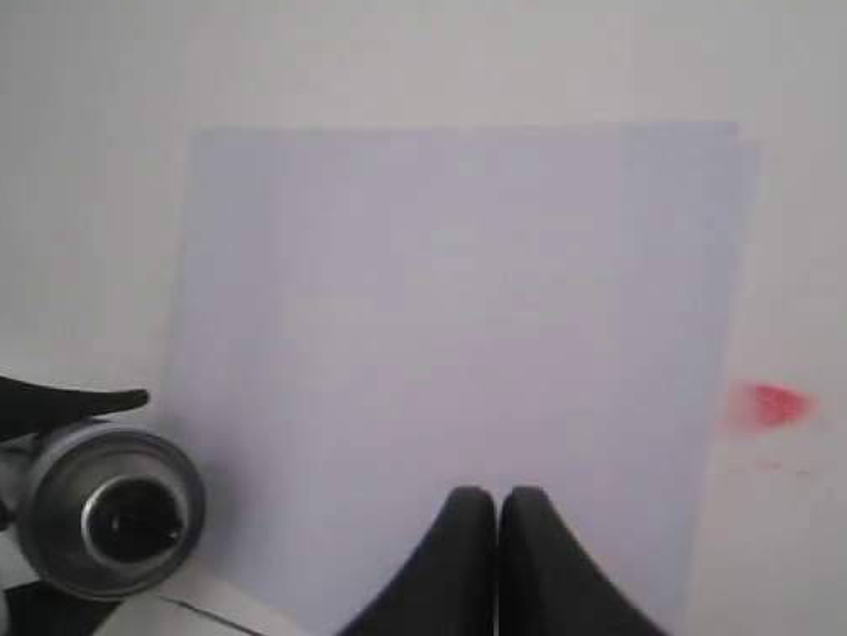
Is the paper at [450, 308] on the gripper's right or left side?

The paper at [450, 308]? left.

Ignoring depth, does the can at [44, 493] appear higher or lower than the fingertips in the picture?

The can at [44, 493] is higher in the picture.

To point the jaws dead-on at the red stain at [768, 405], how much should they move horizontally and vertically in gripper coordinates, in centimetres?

You'd move 7.9 centimetres to the right and 2.0 centimetres down.

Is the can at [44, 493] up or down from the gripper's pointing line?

In the end effector's frame, the vertical direction toward the can at [44, 493] is down.

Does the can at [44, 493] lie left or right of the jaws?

Confirmed: left.

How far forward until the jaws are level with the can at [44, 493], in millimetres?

Approx. 158 millimetres.

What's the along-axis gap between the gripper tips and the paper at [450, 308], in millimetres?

194 millimetres along the approach axis.

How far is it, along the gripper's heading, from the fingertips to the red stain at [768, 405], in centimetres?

Looks like 11.2 centimetres.

